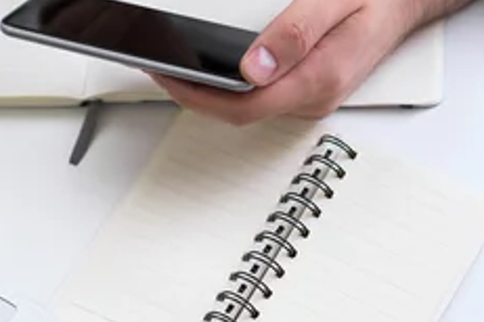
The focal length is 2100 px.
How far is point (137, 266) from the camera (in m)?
1.114
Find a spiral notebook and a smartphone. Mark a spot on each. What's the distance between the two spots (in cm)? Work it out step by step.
Spiral notebook: at (277, 277), depth ≈ 109.7 cm
Smartphone: at (135, 36), depth ≈ 109.5 cm
Offset in the image plane ≈ 14.7 cm
Depth offset = 109.7 - 109.5 = 0.2 cm
Total distance = √(offset in the image plane² + depth offset²) = √(14.7² + 0.2²) = 14.7 cm
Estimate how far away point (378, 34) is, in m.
1.137
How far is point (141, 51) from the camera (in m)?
1.085
